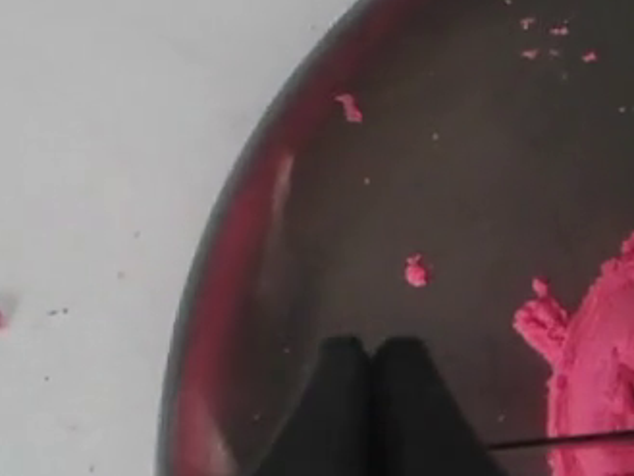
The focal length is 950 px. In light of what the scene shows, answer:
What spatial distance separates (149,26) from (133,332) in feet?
0.251

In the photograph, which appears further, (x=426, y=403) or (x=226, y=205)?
(x=226, y=205)

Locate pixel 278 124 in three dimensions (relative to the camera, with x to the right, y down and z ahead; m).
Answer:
(-0.009, -0.026, 0.213)

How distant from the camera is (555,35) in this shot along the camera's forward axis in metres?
0.209

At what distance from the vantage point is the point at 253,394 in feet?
0.683

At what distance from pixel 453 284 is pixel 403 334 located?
1.5cm

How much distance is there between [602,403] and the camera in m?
0.170

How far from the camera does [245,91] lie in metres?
0.231

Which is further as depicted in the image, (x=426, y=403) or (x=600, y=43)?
(x=600, y=43)

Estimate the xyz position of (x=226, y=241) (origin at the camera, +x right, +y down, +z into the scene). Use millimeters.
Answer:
(-20, 1, 213)

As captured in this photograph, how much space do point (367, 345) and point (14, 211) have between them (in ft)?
0.306

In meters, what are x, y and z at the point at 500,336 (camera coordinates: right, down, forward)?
(0.039, 0.021, 0.205)

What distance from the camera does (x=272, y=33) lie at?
0.233m

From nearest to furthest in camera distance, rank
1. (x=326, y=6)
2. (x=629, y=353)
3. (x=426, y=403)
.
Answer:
(x=426, y=403) < (x=629, y=353) < (x=326, y=6)

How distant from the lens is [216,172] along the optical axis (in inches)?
8.99

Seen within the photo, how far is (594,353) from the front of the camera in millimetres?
180

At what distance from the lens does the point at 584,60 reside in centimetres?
20.8

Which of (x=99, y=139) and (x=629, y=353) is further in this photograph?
(x=99, y=139)

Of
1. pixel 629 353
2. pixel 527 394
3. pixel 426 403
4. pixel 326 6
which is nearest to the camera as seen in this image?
pixel 426 403

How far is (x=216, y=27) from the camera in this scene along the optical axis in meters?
0.236

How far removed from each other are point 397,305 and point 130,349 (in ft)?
0.207

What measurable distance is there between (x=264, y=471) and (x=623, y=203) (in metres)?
0.139

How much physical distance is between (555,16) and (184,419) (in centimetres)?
12.0
